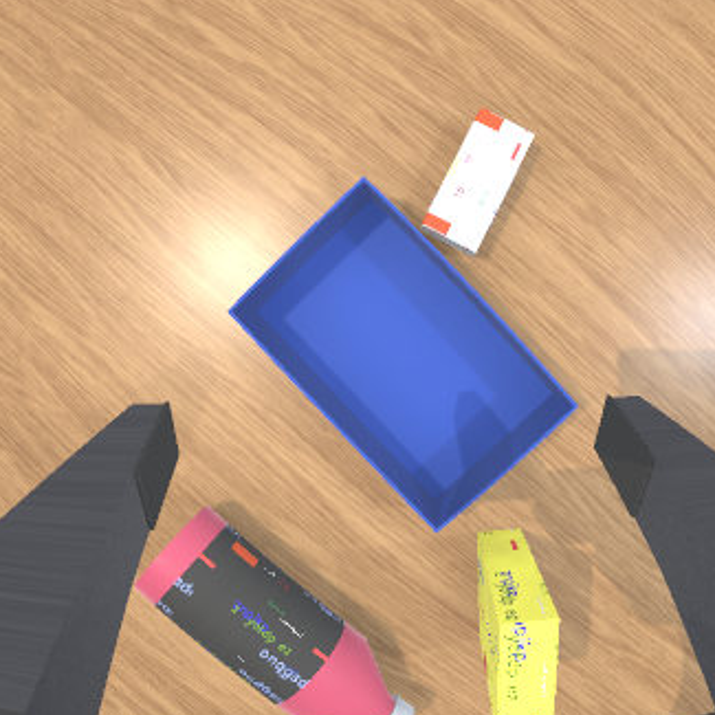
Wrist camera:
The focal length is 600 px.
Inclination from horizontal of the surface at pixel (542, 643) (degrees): 0
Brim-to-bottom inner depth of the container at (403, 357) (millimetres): 45
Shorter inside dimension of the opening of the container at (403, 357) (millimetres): 85
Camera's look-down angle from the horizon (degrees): 83
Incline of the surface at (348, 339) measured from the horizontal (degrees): 0
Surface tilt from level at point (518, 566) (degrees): 90
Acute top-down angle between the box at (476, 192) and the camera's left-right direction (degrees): 63
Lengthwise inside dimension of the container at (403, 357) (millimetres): 139
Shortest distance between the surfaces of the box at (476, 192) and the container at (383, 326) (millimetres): 5
